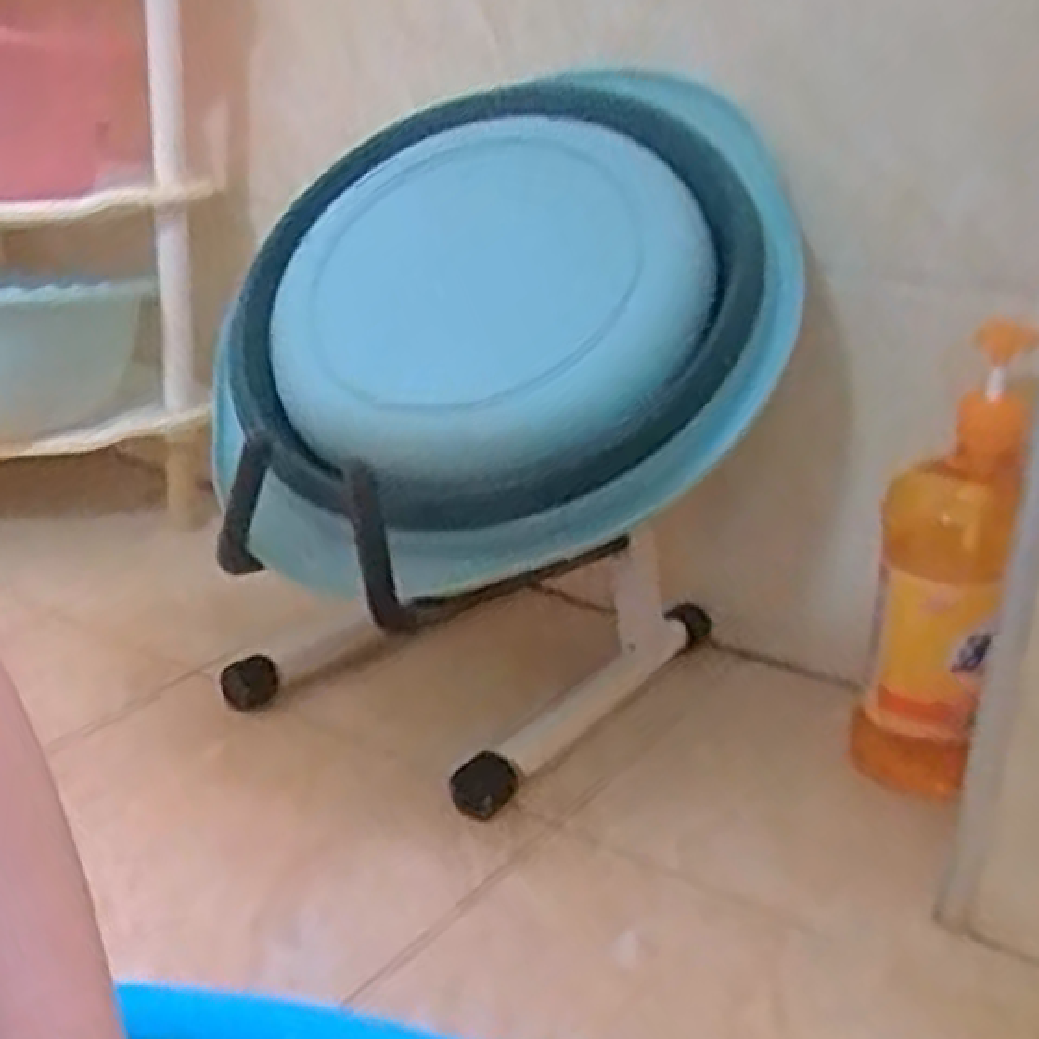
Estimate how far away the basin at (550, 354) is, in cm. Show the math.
Edge pixels: (266, 331), (800, 331)
Actual size ~ 32.6 cm
Size in pixels = 800 - 266 = 534 px
Focal length ~ 1270 px
Depth = focal length * actual size / size in pixels = 1270 * 32.6 / 534 = 77.5 cm
